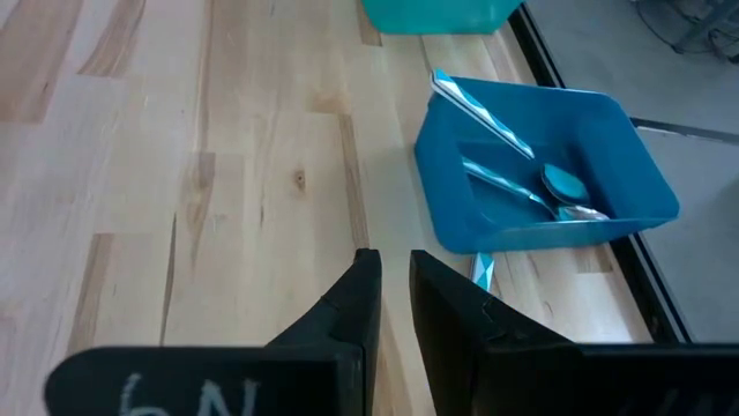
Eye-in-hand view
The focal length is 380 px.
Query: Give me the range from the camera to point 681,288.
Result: Roughly 151.9 centimetres.
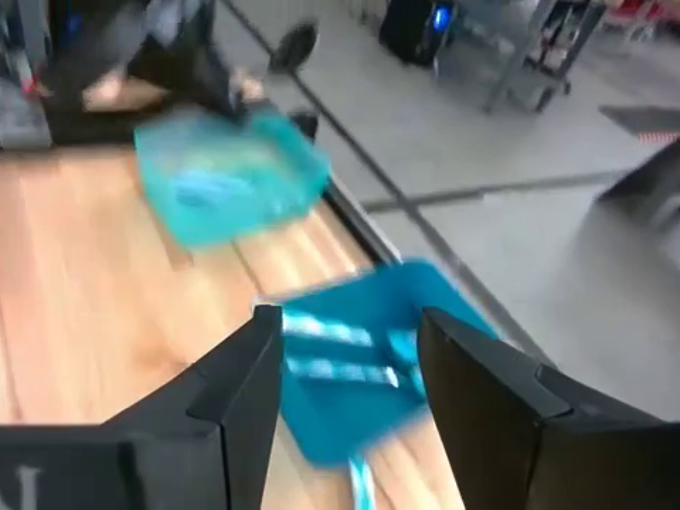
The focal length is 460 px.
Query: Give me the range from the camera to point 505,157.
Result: Roughly 280.2 centimetres.
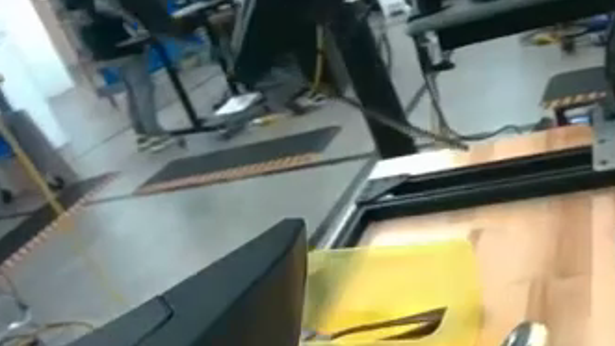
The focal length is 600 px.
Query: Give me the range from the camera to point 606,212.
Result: Roughly 56.9 centimetres.
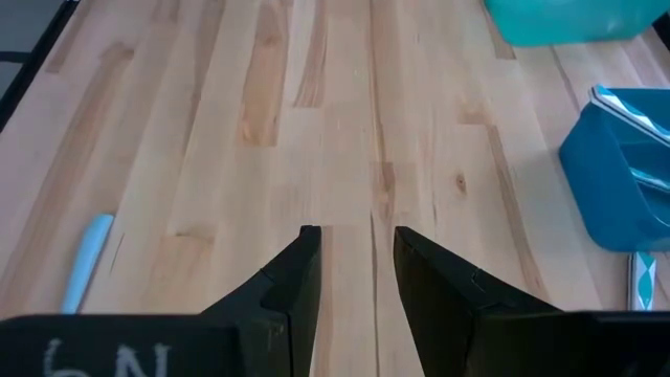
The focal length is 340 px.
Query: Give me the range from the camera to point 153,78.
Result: Roughly 37.2 centimetres.
